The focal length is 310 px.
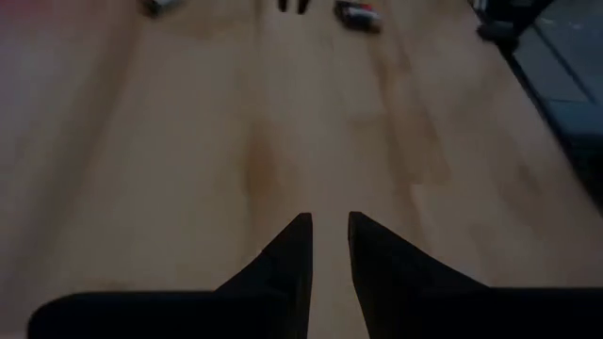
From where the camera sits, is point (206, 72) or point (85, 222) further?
point (206, 72)

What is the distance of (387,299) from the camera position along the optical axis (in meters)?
0.068

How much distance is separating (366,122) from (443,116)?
0.091 metres

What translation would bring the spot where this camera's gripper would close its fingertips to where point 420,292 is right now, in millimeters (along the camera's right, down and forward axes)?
(11, 3, -54)

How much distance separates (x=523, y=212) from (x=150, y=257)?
30.7 centimetres

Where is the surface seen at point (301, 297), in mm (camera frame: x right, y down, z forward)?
(0, 27, 67)

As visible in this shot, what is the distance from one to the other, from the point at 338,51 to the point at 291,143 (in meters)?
0.146

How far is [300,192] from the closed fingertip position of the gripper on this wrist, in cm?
13.1

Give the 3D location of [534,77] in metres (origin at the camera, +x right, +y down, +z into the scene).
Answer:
(0.302, -0.124, 0.394)

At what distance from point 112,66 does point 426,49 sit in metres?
0.348

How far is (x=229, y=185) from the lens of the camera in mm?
232

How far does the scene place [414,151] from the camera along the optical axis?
286 millimetres

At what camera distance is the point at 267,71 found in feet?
1.000

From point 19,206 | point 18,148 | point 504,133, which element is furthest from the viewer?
point 504,133

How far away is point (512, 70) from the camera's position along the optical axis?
39.6 centimetres

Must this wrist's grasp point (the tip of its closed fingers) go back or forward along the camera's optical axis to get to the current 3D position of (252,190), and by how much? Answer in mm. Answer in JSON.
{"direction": "forward", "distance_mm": 123}

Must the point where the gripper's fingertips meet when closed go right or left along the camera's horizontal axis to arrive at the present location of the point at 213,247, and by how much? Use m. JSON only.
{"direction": "left", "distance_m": 0.071}

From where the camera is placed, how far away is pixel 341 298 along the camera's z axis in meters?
0.203

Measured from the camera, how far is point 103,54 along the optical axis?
0.907 ft

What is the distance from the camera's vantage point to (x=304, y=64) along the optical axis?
12.64 inches

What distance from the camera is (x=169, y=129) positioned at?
0.812 feet

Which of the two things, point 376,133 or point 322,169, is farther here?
point 376,133

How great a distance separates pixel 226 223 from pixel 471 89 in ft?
1.037

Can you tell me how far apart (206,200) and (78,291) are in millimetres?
93

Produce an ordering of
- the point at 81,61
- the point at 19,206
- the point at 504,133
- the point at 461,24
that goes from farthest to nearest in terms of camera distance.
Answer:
the point at 461,24, the point at 504,133, the point at 81,61, the point at 19,206

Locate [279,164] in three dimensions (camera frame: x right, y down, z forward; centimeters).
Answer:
(-2.0, -0.6, 25.0)

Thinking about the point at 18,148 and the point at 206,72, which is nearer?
the point at 18,148
